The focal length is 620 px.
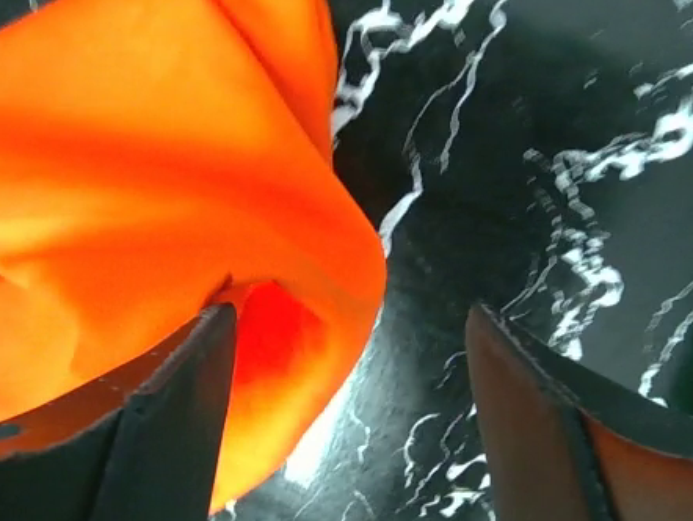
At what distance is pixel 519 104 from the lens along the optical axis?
0.837ft

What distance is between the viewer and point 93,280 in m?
0.222

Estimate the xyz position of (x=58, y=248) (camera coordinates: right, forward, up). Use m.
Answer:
(-0.104, 0.222, 0.004)

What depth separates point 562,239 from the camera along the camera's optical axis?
0.266 metres

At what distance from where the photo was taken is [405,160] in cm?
26.5

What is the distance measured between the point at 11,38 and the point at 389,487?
261 millimetres

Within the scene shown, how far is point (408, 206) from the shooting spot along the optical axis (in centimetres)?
26.9

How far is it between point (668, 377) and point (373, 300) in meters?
0.147

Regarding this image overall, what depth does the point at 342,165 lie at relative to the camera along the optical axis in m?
0.268

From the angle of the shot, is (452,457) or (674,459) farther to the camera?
(452,457)

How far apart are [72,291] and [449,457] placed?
18.3 centimetres

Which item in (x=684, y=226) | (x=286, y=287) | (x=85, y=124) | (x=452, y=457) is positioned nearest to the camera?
(x=286, y=287)

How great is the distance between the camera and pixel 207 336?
0.405 ft

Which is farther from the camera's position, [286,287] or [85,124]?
[85,124]

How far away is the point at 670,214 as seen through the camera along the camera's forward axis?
0.259 meters

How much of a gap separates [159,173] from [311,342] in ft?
0.274

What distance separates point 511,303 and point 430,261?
41 millimetres

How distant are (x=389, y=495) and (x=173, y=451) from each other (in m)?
0.222

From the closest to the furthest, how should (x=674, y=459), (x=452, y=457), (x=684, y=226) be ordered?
(x=674, y=459) → (x=684, y=226) → (x=452, y=457)

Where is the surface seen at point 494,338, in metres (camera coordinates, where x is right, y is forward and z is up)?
(0.030, 0.123, -0.015)

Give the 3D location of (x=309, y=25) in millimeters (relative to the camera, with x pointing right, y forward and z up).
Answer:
(-15, 240, 93)

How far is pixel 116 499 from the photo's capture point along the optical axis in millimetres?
78

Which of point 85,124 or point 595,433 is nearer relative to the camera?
point 595,433
